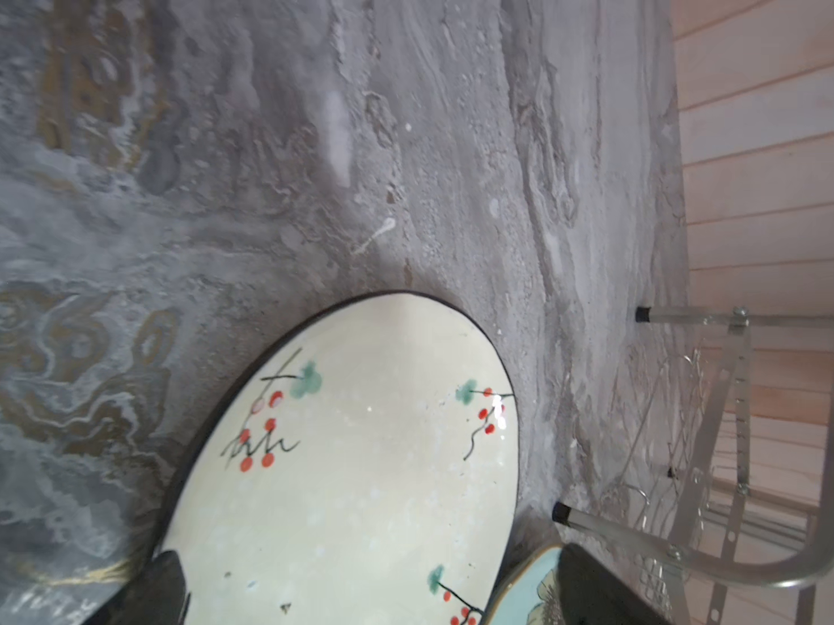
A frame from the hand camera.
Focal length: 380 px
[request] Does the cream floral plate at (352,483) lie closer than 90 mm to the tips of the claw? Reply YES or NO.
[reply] YES
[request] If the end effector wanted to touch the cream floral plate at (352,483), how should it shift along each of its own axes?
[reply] left by 8 mm, then down by 36 mm, then forward by 61 mm
